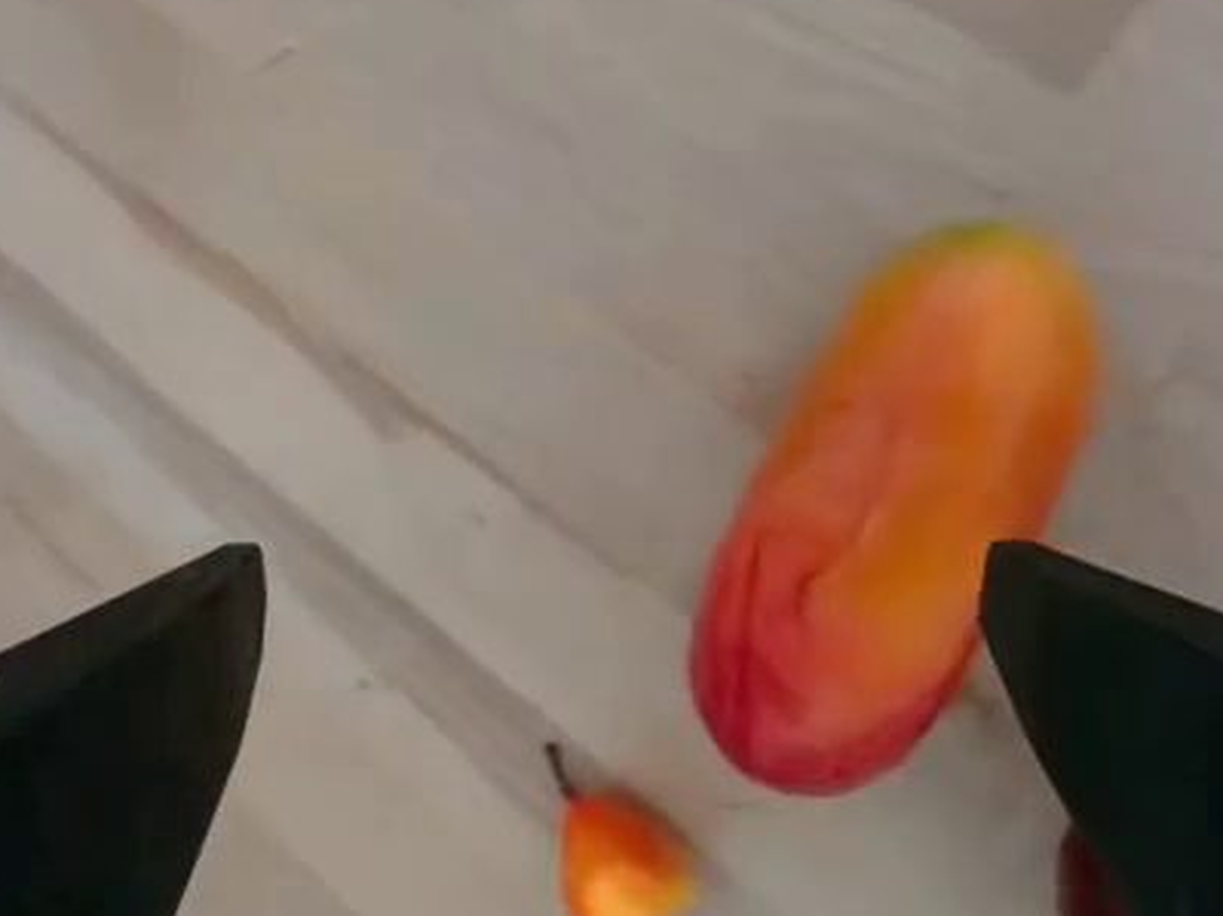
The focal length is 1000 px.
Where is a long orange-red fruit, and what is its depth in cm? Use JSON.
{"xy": [911, 470], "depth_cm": 16.7}
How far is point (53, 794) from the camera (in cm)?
6.8
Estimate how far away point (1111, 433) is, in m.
0.199
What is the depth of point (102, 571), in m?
0.317
